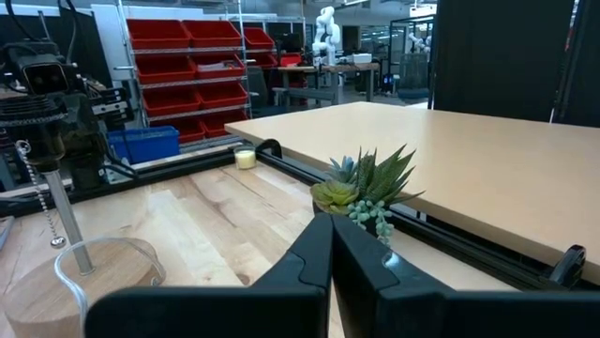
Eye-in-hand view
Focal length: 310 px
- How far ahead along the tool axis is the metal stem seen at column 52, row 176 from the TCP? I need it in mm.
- 175 millimetres
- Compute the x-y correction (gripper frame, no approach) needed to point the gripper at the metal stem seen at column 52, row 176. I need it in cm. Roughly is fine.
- left: 25 centimetres / down: 5 centimetres
